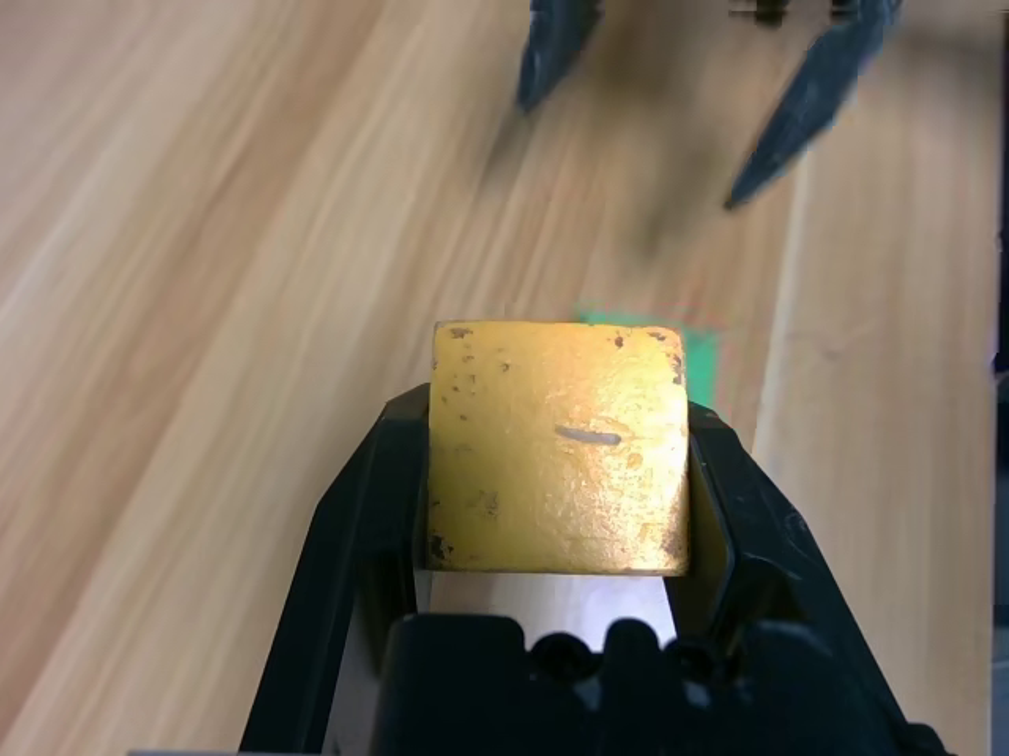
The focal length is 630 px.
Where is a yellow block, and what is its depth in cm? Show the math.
Location: (558, 421)
Opposite edges: (430, 445), (686, 450)
Span in pixels = √((686 − 430)² + (450 − 445)²) = 256 px
Actual span ≈ 4.1 cm
Distance from the camera = focal length × actual span / span in pixels = 630 × 4.1 / 256 = 10.1 cm
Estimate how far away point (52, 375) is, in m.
0.246
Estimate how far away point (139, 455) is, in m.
0.234
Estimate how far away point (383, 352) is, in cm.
25.0
